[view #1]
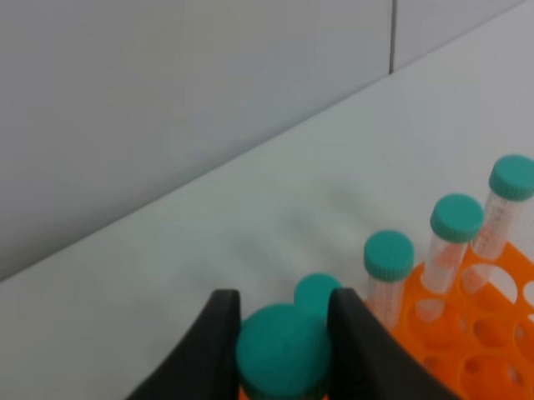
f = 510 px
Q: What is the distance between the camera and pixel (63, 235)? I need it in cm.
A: 38.1 centimetres.
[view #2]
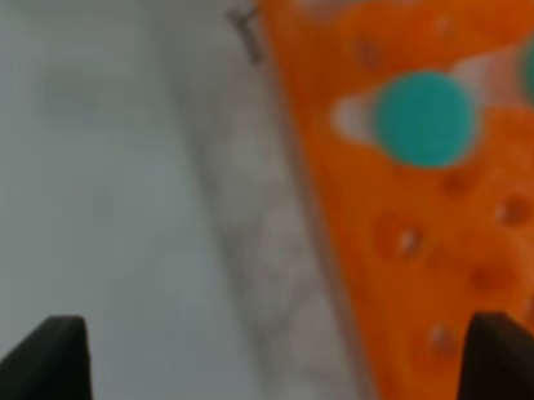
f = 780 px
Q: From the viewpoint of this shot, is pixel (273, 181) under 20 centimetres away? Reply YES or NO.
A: NO.
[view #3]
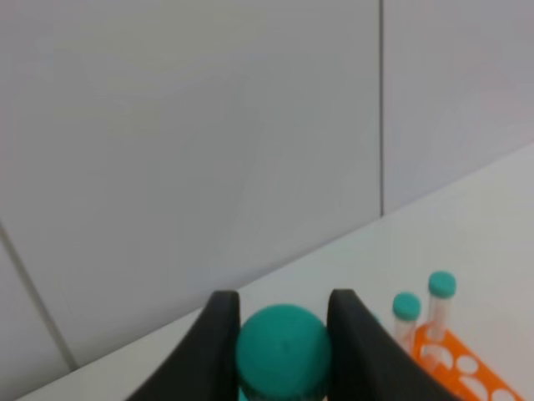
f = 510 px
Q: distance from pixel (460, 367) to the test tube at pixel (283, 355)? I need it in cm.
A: 36.3 centimetres.
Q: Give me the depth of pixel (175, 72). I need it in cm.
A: 42.2 centimetres.
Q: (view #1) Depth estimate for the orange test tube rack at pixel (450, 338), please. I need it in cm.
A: 25.5 centimetres.
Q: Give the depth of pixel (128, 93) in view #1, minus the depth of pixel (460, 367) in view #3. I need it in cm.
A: -8.2 centimetres.
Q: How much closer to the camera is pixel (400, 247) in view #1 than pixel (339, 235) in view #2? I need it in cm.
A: 7.5 centimetres.
